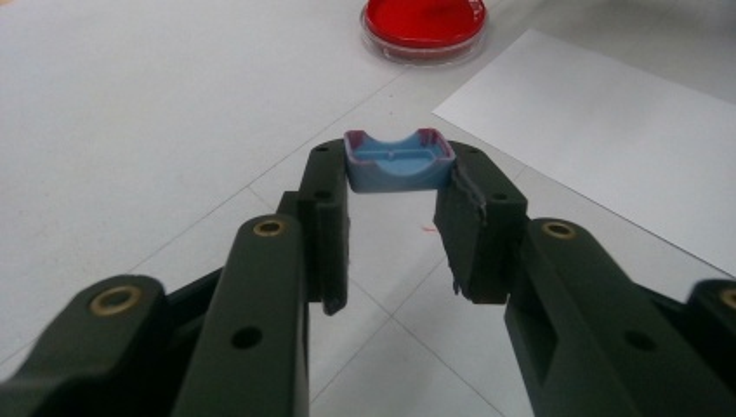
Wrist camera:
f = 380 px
<question>If I drew a straight line from the spot at pixel [563, 172] to the red dish at [424, 25], how long would it be?</question>
<answer>Approximately 122 mm.</answer>
<question>Along the camera's depth axis, how much farther is the white paper sheet at [608, 112] than the spot at pixel [417, 376]?</question>
<answer>Approximately 69 mm.</answer>
<question>Find the distance between the spot at pixel [696, 145] and the camera.</question>
<answer>Approximately 180 mm.</answer>
<question>Report the point-to-point distance between the white paper sheet at [608, 112] and the spot at pixel [254, 202].</question>
<answer>Approximately 186 mm.</answer>
<question>Going by depth from the camera, is the spot at pixel [563, 172] the nearer one relative to the red dish at [424, 25]?</question>
<answer>Yes.</answer>
